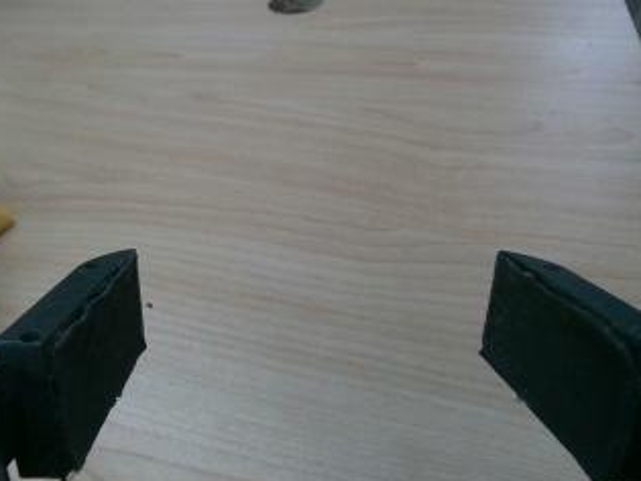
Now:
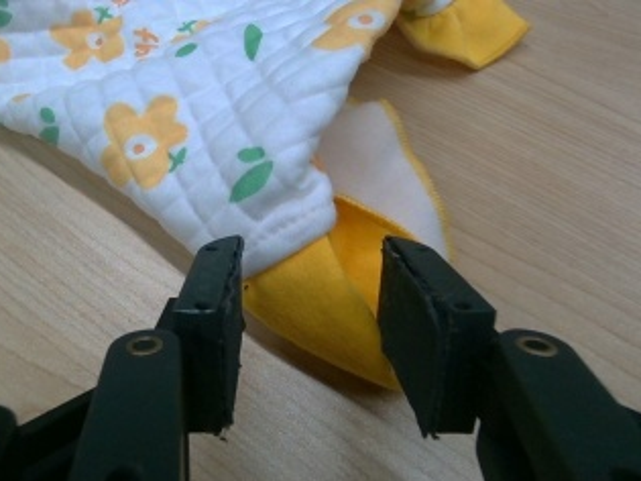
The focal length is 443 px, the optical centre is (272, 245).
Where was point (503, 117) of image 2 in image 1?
[221, 136]
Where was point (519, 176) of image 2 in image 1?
[230, 165]
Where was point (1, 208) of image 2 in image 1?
out of view
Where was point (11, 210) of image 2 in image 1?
out of view
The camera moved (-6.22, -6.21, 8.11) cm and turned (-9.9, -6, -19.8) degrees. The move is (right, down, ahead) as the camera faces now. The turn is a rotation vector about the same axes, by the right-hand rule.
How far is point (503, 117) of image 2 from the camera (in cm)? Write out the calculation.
Match in image 1: (221, 136)
Lens distortion: small
With the camera's turn undone = (221, 136) rotated by (9.9, 6, 19.8) degrees = (321, 48)
Parallax in x = 321 − 503 = -182 px
Pixels from centre = 321 − 272 = 49 px
Depth = (focal length × move right − pixels from centre × move ahead) / parallax = (443 × (-6.22) − 49 × 8.11) / (-182) = (-2755.46 − 397.39) / (-182) = -3152.85 / (-182) = 17.3 cm
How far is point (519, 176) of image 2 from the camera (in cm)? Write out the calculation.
Match in image 1: (230, 165)
Lens distortion: small
With the camera's turn undone = (230, 165) rotated by (9.9, 6, 19.8) degrees = (319, 82)
Parallax in x = 319 − 519 = -200 px
Pixels from centre = 319 − 272 = 47 px
Depth = (focal length × move right − pixels from centre × move ahead) / parallax = (443 × (-6.22) − 47 × 8.11) / (-200) = (-2755.46 − 381.17) / (-200) = -3136.63 / (-200) = 15.7 cm
